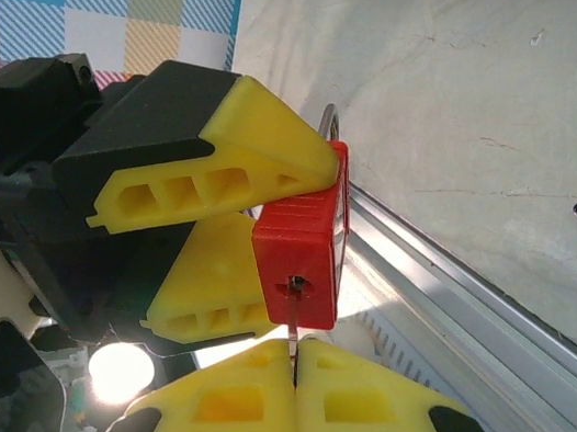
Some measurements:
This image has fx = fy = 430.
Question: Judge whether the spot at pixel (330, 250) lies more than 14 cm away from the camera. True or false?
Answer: false

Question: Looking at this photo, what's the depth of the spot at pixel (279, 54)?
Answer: 56.8 cm, roughly.

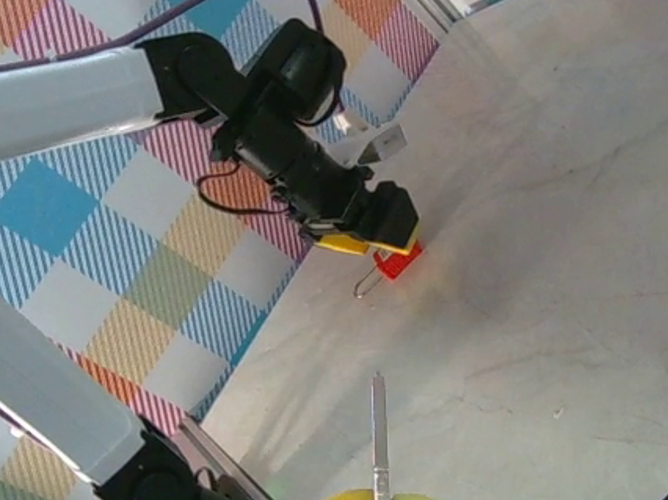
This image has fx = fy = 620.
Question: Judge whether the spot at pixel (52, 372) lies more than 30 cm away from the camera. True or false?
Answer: true

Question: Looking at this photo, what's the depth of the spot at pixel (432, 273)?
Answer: 58.4 cm, roughly.

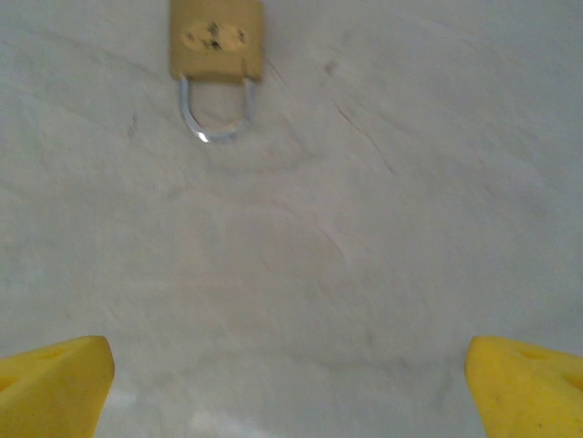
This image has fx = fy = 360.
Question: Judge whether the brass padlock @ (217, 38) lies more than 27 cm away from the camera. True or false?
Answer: false

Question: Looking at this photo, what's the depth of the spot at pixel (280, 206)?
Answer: 20.2 cm, roughly.

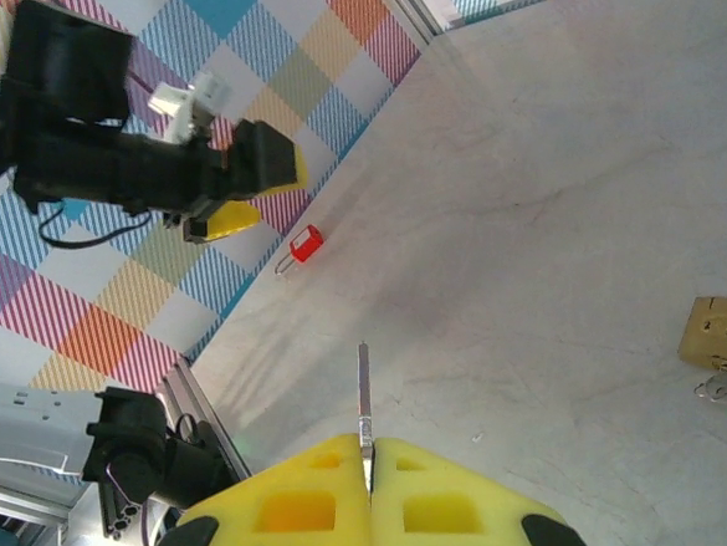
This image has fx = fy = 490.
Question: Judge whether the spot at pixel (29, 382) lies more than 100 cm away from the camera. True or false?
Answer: false

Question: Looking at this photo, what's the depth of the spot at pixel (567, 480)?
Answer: 29.4 cm, roughly.

